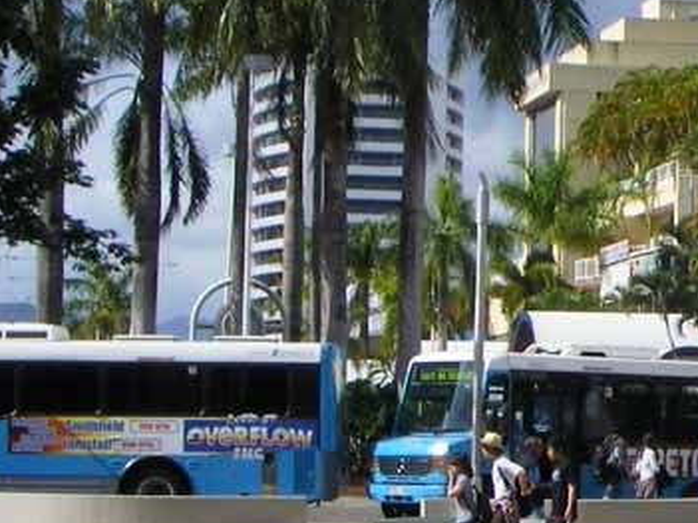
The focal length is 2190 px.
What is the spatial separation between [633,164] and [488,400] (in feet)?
138

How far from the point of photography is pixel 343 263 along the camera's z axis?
41.3 meters

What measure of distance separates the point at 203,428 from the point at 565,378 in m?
6.54

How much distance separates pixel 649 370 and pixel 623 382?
26.8 inches

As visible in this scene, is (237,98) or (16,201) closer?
(16,201)

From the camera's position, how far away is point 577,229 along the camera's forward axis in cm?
7432

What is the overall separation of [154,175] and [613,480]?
10123mm

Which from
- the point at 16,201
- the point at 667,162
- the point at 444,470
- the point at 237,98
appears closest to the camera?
the point at 16,201

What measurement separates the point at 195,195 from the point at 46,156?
20365 millimetres

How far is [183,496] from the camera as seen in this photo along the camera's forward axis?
112 ft

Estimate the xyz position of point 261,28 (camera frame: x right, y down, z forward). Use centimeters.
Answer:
(-163, -433, 4087)

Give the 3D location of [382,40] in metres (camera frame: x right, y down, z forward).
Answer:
(0.60, -3.89, 38.65)

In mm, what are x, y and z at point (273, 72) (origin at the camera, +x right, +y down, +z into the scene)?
(-1519, -3802, 44211)

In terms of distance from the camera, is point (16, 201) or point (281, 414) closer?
point (16, 201)

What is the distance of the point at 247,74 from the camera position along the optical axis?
4197 centimetres

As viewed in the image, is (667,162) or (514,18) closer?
(514,18)

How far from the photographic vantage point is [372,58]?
39.1 meters

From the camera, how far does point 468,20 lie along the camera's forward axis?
1572 inches

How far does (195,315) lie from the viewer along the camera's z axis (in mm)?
47227

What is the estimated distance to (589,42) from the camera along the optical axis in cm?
4039

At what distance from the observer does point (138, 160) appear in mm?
41515

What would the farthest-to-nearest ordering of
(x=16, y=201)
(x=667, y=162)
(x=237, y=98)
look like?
(x=667, y=162), (x=237, y=98), (x=16, y=201)

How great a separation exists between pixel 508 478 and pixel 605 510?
26.3 feet
